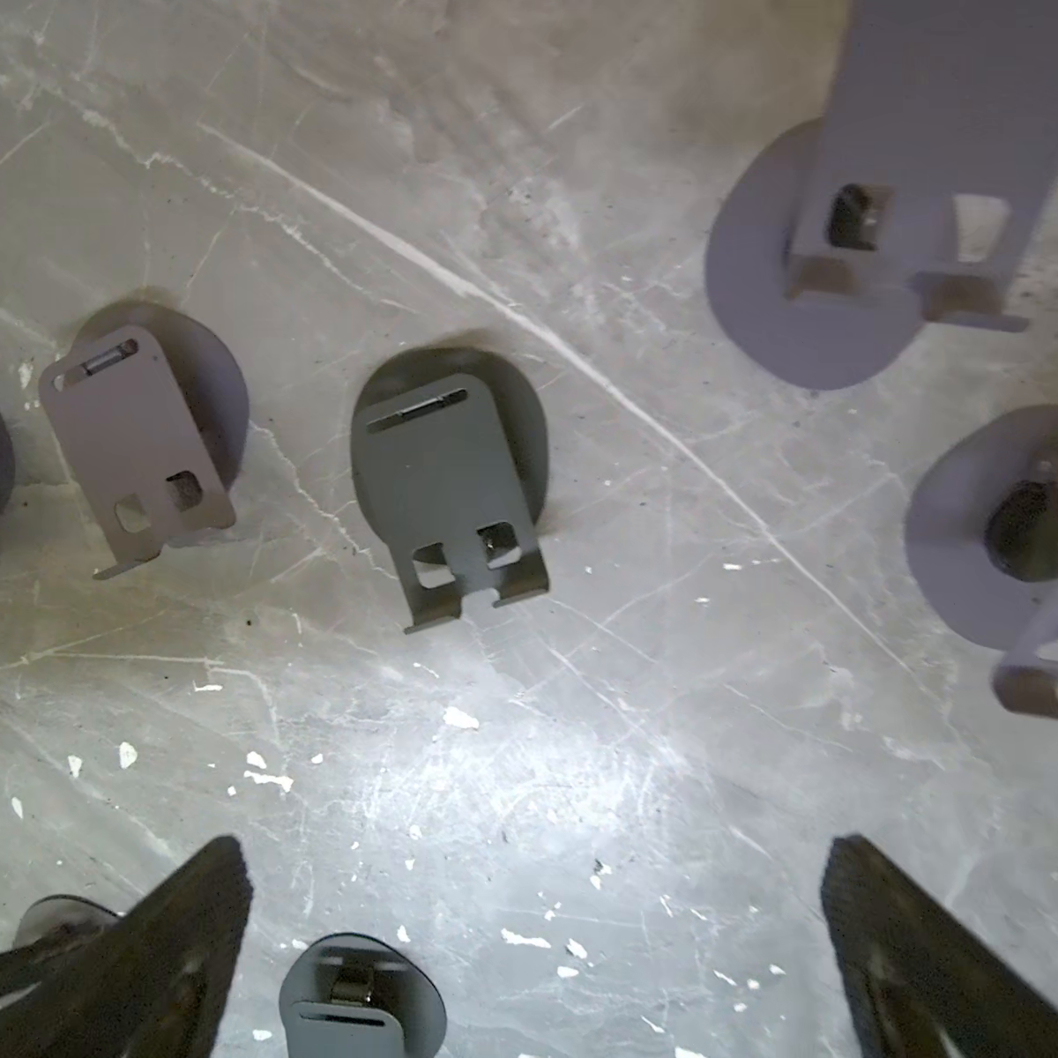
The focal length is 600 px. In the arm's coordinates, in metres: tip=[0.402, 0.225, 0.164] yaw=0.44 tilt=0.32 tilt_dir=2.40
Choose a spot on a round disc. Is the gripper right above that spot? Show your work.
Round disc: pixel (821, 343)
Where the gripper would land: (576, 595)
Gap right in the image ≈ 0.089 m
Gap up in the image ≈ 0.095 m
Image right, in the arm's axes = (cos(yaw), sin(yaw)) = (cos(0.44), sin(0.44)) = (0.905, 0.426)
Image up, in the arm's axes = (-sin(yaw), cos(yaw)) = (-0.426, 0.905)
Move = gap right · image right + gap up · image up = 0.089 · (0.905, 0.426) + 0.095 · (-0.426, 0.905) = (0.040, 0.124) m
New position = tip + move = (0.402, 0.225) + (0.040, 0.124) = (0.442, 0.349) m
Distance to move = √(0.040² + 0.124²) = 0.130 m
Lined up (within 0.02 m)? 0.130 ≥ 0.02, so no
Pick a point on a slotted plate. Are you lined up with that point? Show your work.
Slotted plate: pixel (115, 406)
Where the gripper would land: (576, 595)
Gap right in the image ≈ -0.184 m
Gap up in the image ≈ 0.072 m
Image right, in the arm's axes = (cos(yaw), sin(yaw)) = (cos(0.44), sin(0.44)) = (0.905, 0.426)
Image up, in the arm's axes = (-sin(yaw), cos(yaw)) = (-0.426, 0.905)
Move = gap right · image right + gap up · image up = -0.184 · (0.905, 0.426) + 0.072 · (-0.426, 0.905) = (-0.197, -0.013) m
New position = tip + move = (0.402, 0.225) + (-0.197, -0.013) = (0.205, 0.212) m
Distance to move = √((-0.197)² + (-0.013)²) = 0.197 m
Lined up (within 0.02 m)? 0.197 ≥ 0.02, so no
